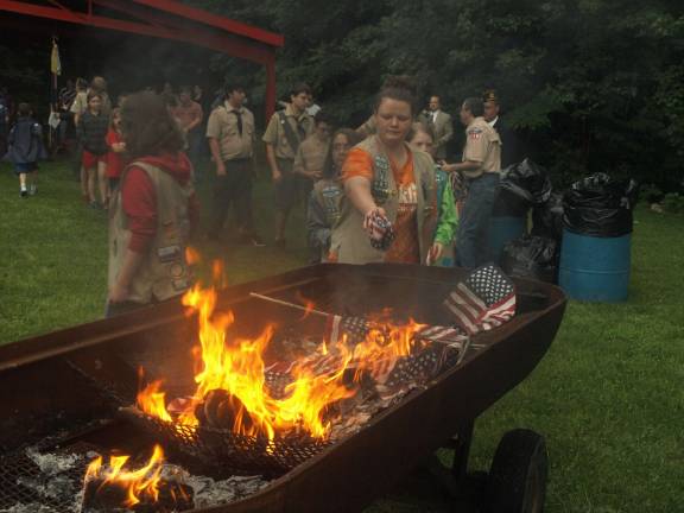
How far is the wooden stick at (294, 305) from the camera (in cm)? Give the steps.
Edge pixels: (249, 294), (337, 316)
Physical size ~ 41.7 cm
Apparent size = sqrt((337 - 249)**2 + (316 - 294)**2) = 91 px
Focal length ~ 780 px
Depth = focal length * physical size / apparent size = 780 * 41.7 / 91 = 357.4 cm
